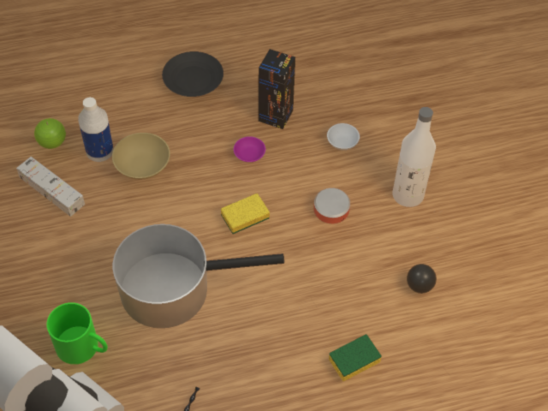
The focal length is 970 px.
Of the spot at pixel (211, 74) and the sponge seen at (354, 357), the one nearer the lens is the sponge seen at (354, 357).
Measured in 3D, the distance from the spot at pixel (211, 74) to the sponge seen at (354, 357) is 3 ft.
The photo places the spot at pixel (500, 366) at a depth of 7 ft.
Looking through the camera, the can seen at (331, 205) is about 7 ft away.
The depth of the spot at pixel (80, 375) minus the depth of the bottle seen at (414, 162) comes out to -1 ft.
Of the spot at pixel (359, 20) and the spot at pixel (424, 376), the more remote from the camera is the spot at pixel (359, 20).
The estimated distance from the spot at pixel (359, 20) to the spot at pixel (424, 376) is 3 ft.
